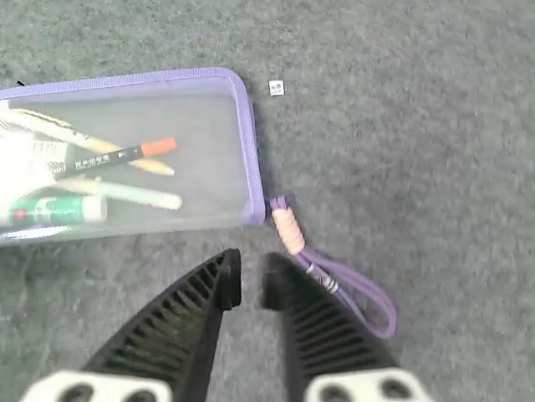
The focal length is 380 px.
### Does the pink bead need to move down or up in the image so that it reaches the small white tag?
Up

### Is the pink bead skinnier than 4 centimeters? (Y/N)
Y

